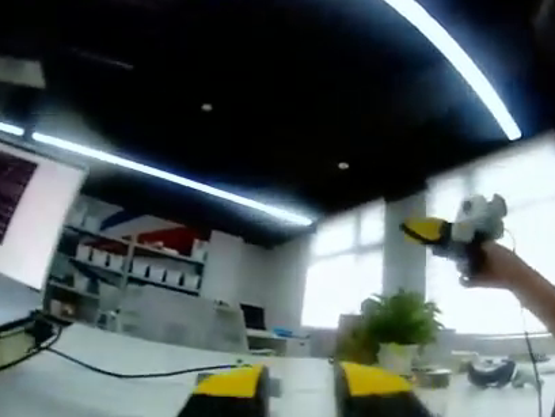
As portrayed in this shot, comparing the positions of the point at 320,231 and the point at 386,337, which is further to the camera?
the point at 320,231

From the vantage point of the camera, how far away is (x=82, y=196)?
181.60 inches

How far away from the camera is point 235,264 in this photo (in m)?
5.606

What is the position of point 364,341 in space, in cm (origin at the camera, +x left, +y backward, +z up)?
(-36.9, -107.7, -56.6)

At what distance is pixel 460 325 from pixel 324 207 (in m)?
3.004

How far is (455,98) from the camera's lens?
2.161 m

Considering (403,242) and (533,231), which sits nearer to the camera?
(533,231)

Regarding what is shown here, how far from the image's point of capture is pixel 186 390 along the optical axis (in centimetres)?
47.9

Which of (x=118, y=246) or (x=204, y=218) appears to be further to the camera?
(x=204, y=218)

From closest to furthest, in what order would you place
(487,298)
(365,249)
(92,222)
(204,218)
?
(487,298), (365,249), (92,222), (204,218)

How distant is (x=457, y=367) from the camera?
2.890 ft

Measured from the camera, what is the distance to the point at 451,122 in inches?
96.31

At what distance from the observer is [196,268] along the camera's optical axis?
5.179 m

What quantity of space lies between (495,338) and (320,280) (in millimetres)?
2951

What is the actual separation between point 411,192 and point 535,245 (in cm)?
175.8

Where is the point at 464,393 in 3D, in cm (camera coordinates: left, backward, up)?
(-53.7, -55.3, -52.1)

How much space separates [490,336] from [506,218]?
43.45 inches

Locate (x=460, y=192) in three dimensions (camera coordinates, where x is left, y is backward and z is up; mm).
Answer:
(-1959, -2599, 228)

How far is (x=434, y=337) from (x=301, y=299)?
3.829 m

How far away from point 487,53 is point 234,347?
123.72 inches

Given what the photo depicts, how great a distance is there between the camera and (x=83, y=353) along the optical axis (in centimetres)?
49.9

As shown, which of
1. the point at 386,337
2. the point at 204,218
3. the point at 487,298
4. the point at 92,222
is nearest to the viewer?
the point at 386,337

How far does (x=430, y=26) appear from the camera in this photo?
4.171ft
